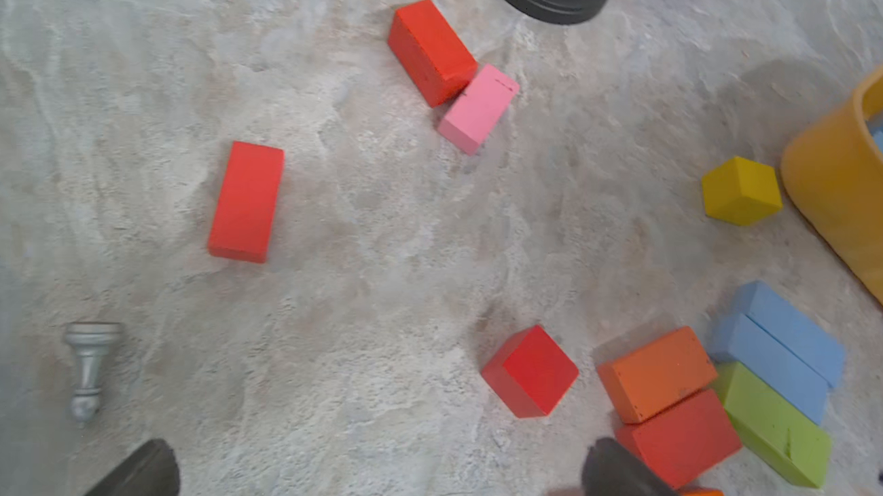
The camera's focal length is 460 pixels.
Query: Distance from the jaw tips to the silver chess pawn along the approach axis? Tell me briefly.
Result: 8.2 cm forward.
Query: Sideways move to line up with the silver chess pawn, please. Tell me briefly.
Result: 12.7 cm left, approximately.
